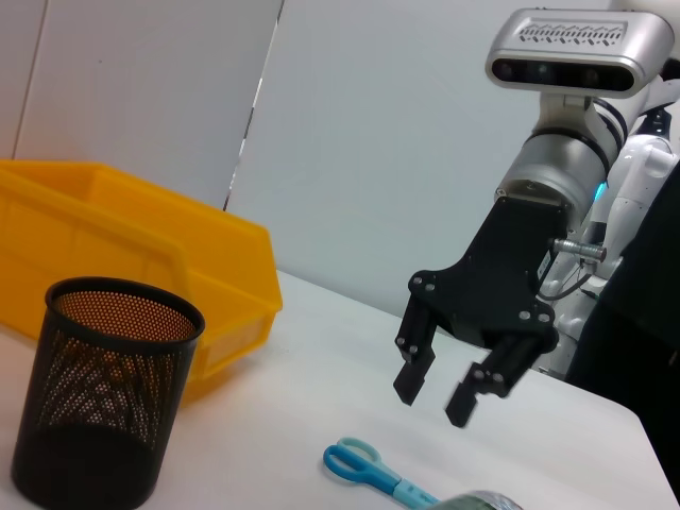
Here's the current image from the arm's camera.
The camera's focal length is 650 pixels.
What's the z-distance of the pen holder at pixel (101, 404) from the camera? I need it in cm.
Approximately 32.6 cm

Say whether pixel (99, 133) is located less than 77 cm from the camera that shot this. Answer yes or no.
Yes

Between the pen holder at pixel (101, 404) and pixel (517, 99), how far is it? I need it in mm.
Approximately 653 mm

